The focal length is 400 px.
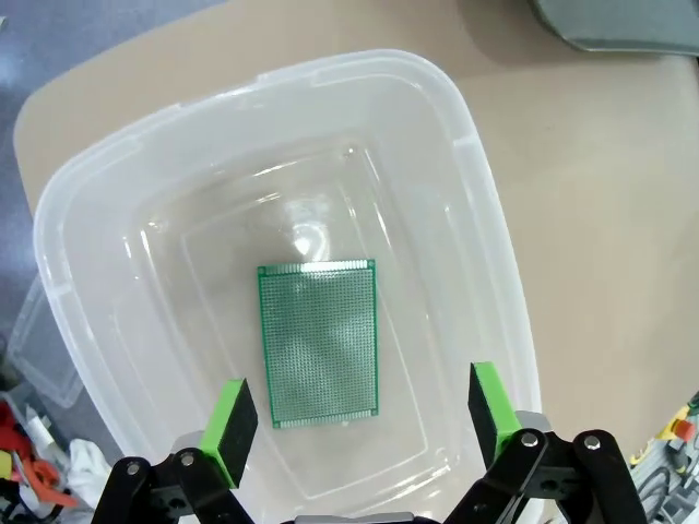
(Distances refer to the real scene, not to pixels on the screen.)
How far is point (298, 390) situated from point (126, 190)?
180mm

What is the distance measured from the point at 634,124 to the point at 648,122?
3.1 centimetres

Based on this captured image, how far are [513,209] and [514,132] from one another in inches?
2.48

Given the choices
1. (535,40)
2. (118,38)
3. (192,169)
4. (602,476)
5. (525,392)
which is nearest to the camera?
(602,476)

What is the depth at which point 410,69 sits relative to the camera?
160mm

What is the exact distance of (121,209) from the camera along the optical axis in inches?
8.97

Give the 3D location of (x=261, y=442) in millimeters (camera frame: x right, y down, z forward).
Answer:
(-68, 135, 280)

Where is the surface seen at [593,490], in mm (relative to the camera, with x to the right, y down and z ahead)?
(72, 66, 88)

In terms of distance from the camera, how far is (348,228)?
271mm

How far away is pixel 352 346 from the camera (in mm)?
280

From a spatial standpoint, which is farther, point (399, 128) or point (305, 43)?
point (305, 43)

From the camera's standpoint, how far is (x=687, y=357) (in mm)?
394

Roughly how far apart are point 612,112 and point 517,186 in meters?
0.15

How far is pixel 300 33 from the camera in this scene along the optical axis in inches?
9.64

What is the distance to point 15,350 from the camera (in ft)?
3.49

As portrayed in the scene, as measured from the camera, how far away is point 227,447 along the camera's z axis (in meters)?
0.12

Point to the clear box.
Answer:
(481, 197)
